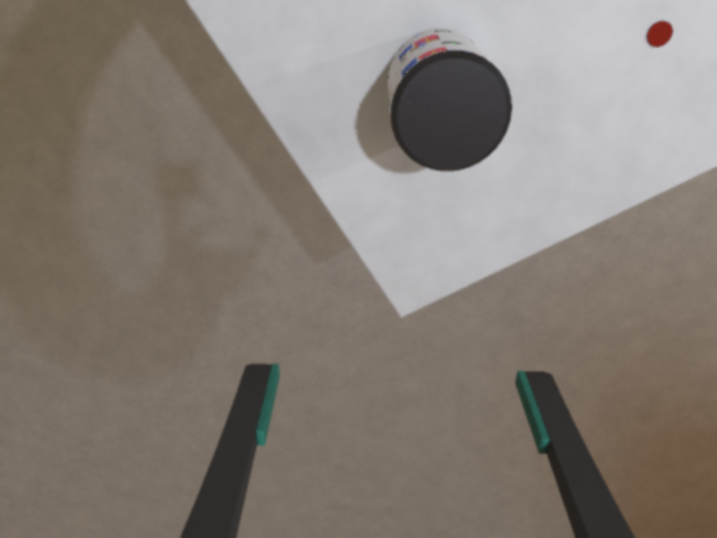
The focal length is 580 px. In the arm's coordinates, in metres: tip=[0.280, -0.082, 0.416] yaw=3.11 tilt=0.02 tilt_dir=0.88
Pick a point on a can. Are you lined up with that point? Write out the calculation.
Can: pixel (447, 101)
Going straight down, the gripper lands at: (385, 89)
Gap right in the image ~ 0.034 m
Gap up in the image ~ 0.017 m (measured parallel to the ground, though from here the point appears below the landing spot)
Image right, in the arm's axes = (cos(yaw), sin(yaw)) = (cos(3.11), sin(3.11)) = (-1.000, 0.032)
Image up, in the arm's axes = (-sin(yaw), cos(yaw)) = (-0.032, -1.000)
Move = gap right * image right + gap up * image up = 0.034 * (-1.000, 0.032) + 0.017 * (-0.032, -1.000) = (-0.035, -0.016) m
Target = tip + move = (0.280, -0.082) + (-0.035, -0.016) = (0.245, -0.098) m
Length of the move = sqrt((-0.035)**2 + (-0.016)**2) = 0.038 m
Lined up (within 0.02 m)? 0.038 >= 0.02, so no
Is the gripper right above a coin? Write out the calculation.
Coin: pixel (660, 34)
Going straight down, the gripper lands at: (385, 89)
Gap right in the image ~ 0.199 m
Gap up in the image ~ 0.044 m
Image right, in the arm's axes = (cos(yaw), sin(yaw)) = (cos(3.11), sin(3.11)) = (-1.000, 0.032)
Image up, in the arm's axes = (-sin(yaw), cos(yaw)) = (-0.032, -1.000)
Move = gap right * image right + gap up * image up = 0.199 * (-1.000, 0.032) + 0.044 * (-0.032, -1.000) = (-0.200, -0.038) m
Target = tip + move = (0.280, -0.082) + (-0.200, -0.038) = (0.080, -0.120) m
Length of the move = sqrt((-0.200)**2 + (-0.038)**2) = 0.204 m
Lined up (within 0.02 m)? 0.204 >= 0.02, so no
